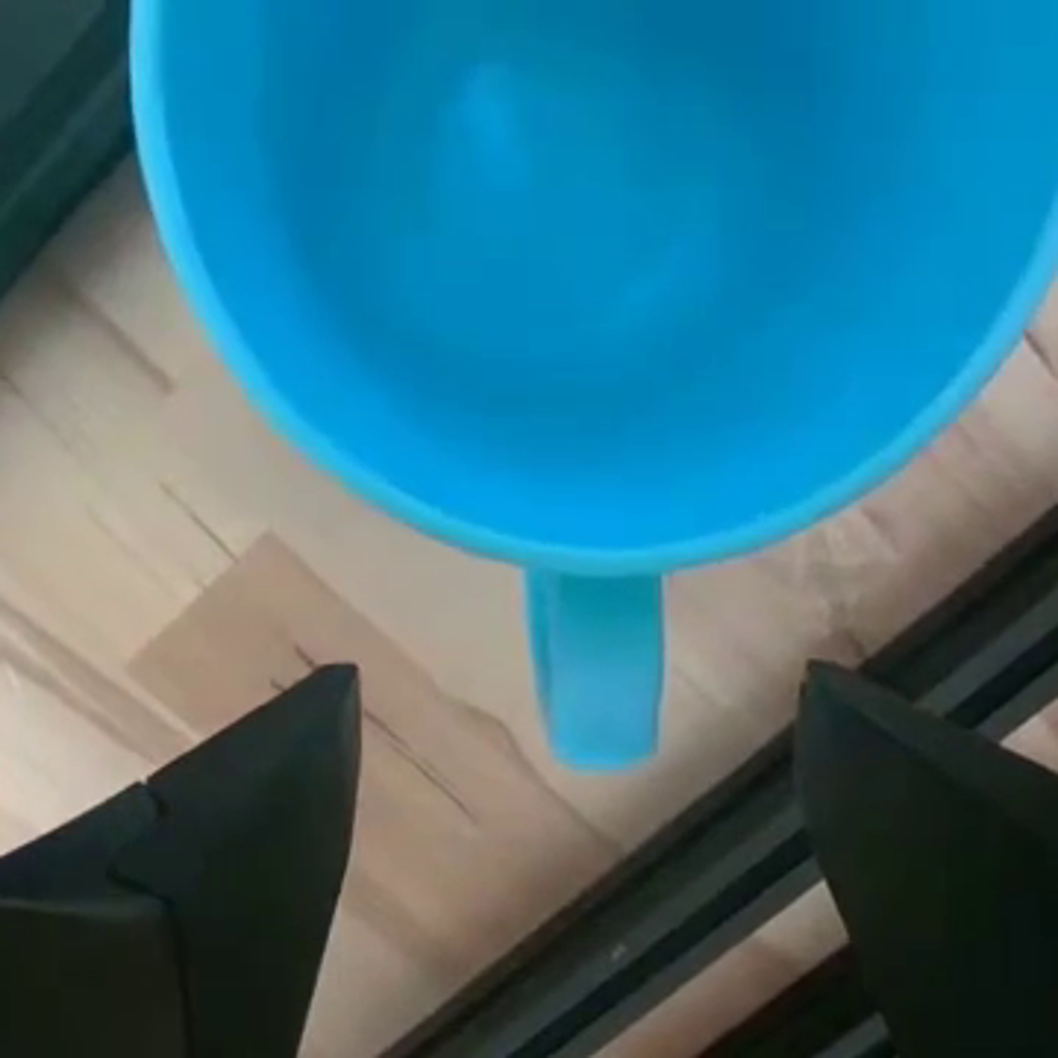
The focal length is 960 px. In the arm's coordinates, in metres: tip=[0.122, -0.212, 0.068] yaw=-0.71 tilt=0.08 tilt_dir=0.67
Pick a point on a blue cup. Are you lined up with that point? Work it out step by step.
Blue cup: at (615, 251)
Where the gripper would land: (574, 690)
Offset right in the image: about 0.012 m
Offset up in the image: about 0.050 m
Image right, in the arm's axes = (cos(yaw), sin(yaw)) = (cos(-0.71), sin(-0.71)) = (0.758, -0.652)
Image up, in the arm's axes = (-sin(yaw), cos(yaw)) = (0.652, 0.758)
Move = offset right * image right + offset up * image up = 0.012 * (0.758, -0.652) + 0.050 * (0.652, 0.758) = (0.042, 0.030) m
New position = tip + move = (0.122, -0.212) + (0.042, 0.030) = (0.164, -0.182) m
Distance to move = sqrt(0.042^2 + 0.030^2) = 0.052 m
Lined up (within 0.02 m)? 0.052 >= 0.02, so no
